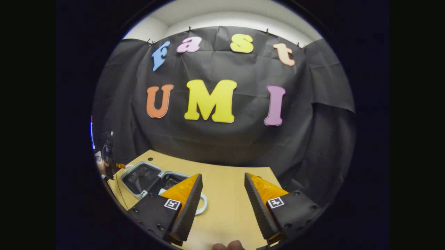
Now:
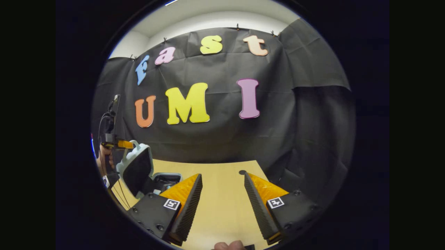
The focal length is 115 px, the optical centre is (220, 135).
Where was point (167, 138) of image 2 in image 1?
[181, 134]
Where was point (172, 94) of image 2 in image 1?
[195, 87]
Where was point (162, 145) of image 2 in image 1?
[174, 140]
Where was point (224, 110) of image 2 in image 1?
[250, 113]
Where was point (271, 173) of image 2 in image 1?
[281, 181]
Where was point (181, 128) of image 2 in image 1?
[200, 125]
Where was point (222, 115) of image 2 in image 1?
[247, 118]
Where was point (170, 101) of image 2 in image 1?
[191, 94]
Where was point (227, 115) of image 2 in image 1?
[252, 119]
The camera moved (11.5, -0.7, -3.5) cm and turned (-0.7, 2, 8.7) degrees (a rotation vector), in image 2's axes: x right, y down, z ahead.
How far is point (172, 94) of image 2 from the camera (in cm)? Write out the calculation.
In image 1: (195, 87)
Lens distortion: too large to triangulate
Estimated depth ≈ 83.7 cm
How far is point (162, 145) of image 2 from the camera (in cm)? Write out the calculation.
In image 1: (174, 140)
Lens distortion: too large to triangulate
Estimated depth ≈ 96.8 cm
